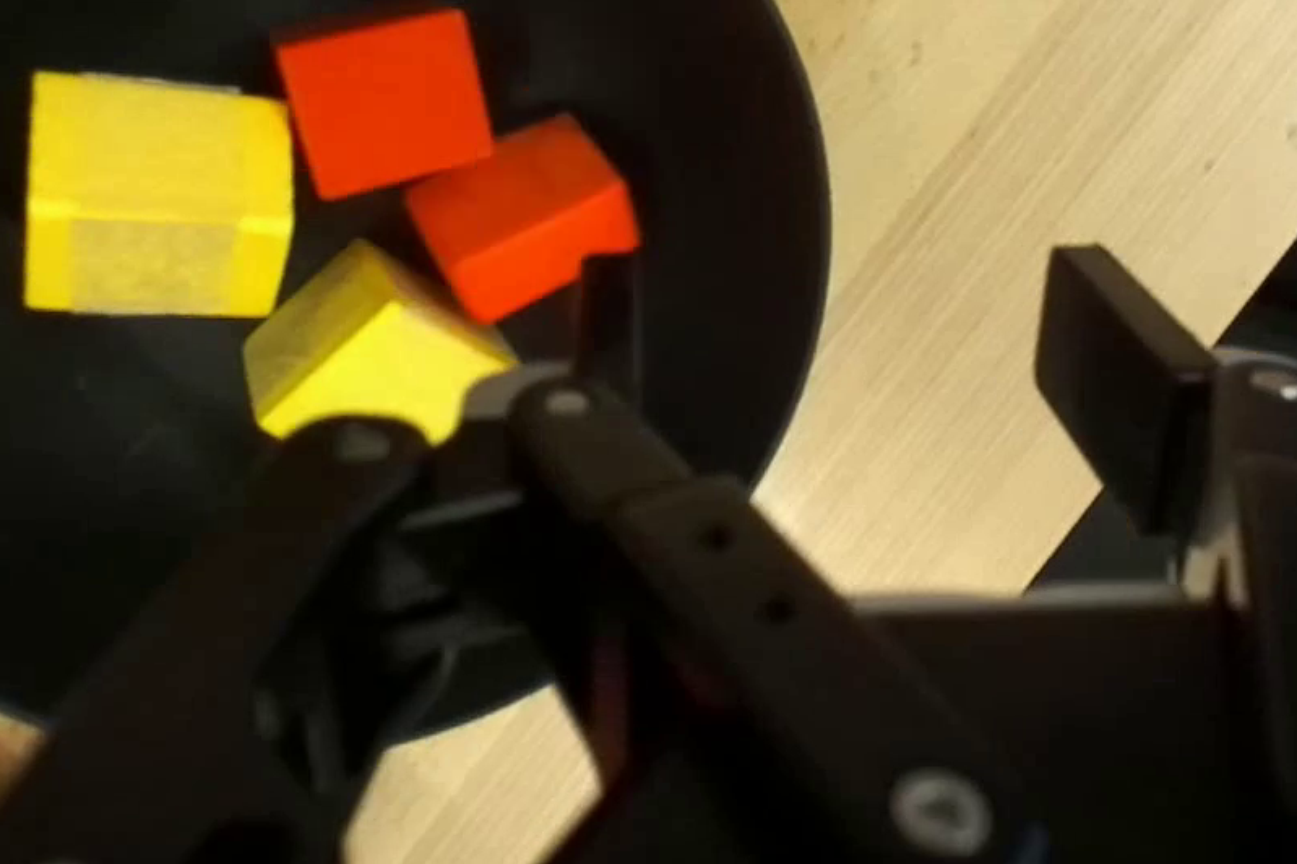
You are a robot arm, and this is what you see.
The span of the red-orange block at <392, 103> from edge to edge is 3.5 cm.
Looking through the camera, the yellow block at <158, 194> is about 20.1 cm away.
